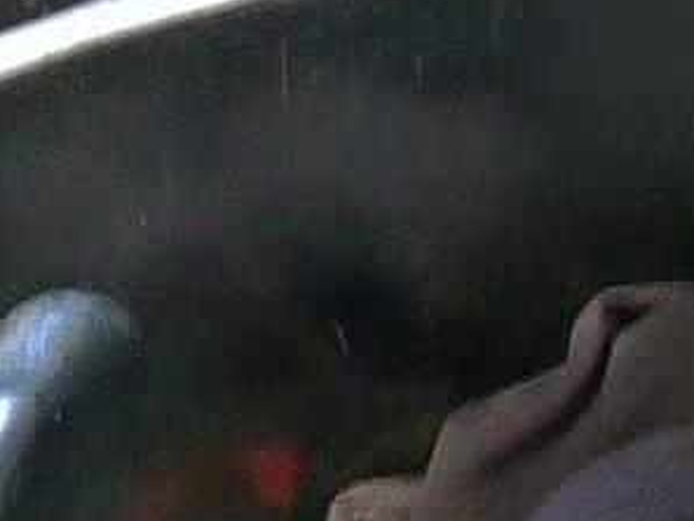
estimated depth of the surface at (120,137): 16.1 centimetres.
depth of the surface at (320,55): 15.8 centimetres.
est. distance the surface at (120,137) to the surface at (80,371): 8.5 centimetres.
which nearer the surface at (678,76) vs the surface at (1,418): The surface at (1,418).
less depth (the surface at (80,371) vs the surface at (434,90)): The surface at (80,371).
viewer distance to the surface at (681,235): 17.3 centimetres.
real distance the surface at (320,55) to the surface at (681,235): 7.4 centimetres.
